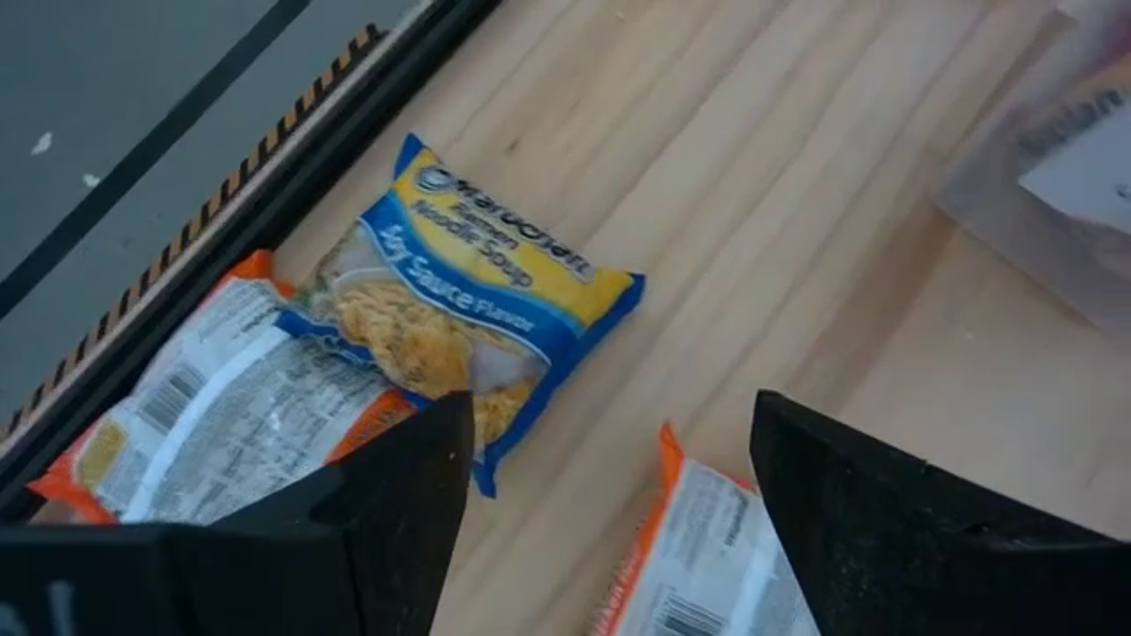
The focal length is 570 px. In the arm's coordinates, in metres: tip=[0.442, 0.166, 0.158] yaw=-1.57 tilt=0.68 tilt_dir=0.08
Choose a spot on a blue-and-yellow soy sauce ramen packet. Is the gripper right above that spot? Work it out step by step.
Blue-and-yellow soy sauce ramen packet: pixel (469, 308)
Spot straight below the gripper: (616, 478)
Error right in the picture ≈ -0.060 m
Error up in the picture ≈ 0.065 m
Picture right, in the arm's axes = (cos(yaw), sin(yaw)) = (cos(-1.57), sin(-1.57)) = (0.001, -1.000)
Picture up, in the arm's axes = (-sin(yaw), cos(yaw)) = (1.000, 0.001)
Move = error right × picture right + error up × picture up = -0.060 × (0.001, -1.000) + 0.065 × (1.000, 0.001) = (0.065, 0.060) m
New position = tip + move = (0.442, 0.166) + (0.065, 0.060) = (0.507, 0.226) m
Distance to move = √(0.065² + 0.060²) = 0.088 m
Lined up (within 0.02 m)? 0.088 ≥ 0.02, so no
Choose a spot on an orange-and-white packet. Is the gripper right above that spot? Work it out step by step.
Orange-and-white packet: pixel (212, 396)
Spot straight below the gripper: (616, 478)
Error right in the picture ≈ -0.174 m
Error up in the picture ≈ 0.032 m
Picture right, in the arm's axes = (cos(yaw), sin(yaw)) = (cos(-1.57), sin(-1.57)) = (0.001, -1.000)
Picture up, in the arm's axes = (-sin(yaw), cos(yaw)) = (1.000, 0.001)
Move = error right × picture right + error up × picture up = -0.174 × (0.001, -1.000) + 0.032 × (1.000, 0.001) = (0.032, 0.174) m
New position = tip + move = (0.442, 0.166) + (0.032, 0.174) = (0.474, 0.340) m
Distance to move = √(0.032² + 0.174²) = 0.177 m
Lined up (within 0.02 m)? 0.177 ≥ 0.02, so no
